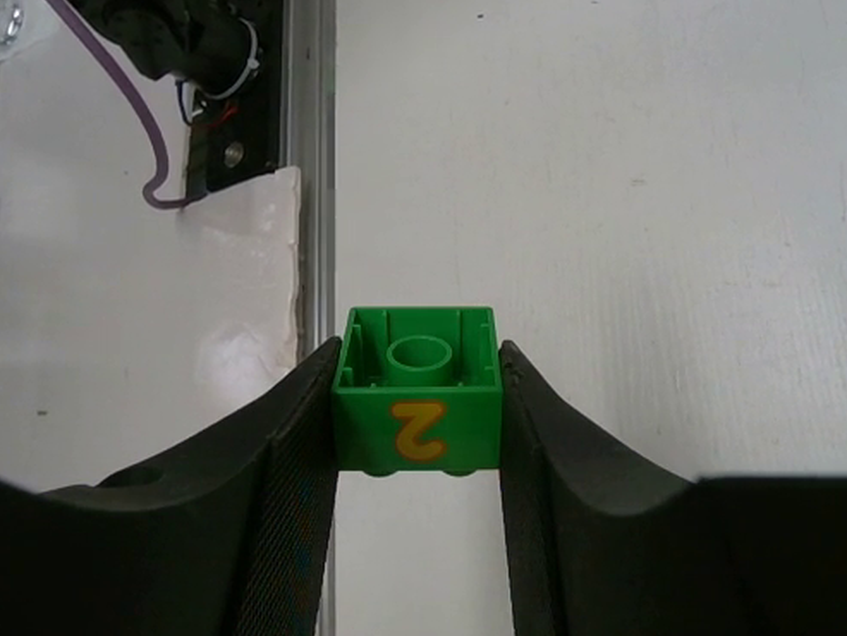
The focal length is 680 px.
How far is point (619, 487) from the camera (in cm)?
7.3
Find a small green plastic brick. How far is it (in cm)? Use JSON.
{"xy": [418, 391], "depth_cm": 12.1}
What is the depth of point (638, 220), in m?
0.341
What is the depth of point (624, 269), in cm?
34.0
